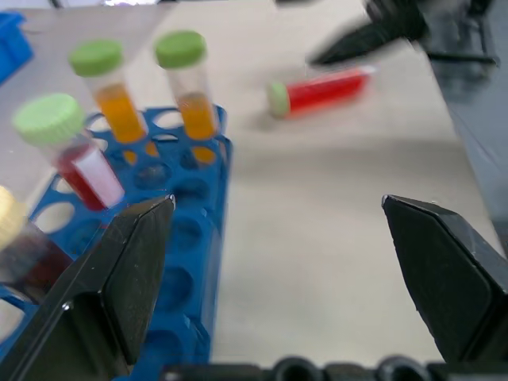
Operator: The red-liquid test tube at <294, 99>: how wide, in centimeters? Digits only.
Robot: 3.1
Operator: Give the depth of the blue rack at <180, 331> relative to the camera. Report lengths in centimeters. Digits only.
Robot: 16.1
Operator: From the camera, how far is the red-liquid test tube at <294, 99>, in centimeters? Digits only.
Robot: 31.8
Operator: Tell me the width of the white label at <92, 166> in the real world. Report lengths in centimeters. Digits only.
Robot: 1.7
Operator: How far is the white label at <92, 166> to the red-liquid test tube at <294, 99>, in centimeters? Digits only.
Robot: 20.4
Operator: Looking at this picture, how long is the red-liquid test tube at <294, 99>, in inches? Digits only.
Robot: 4.2
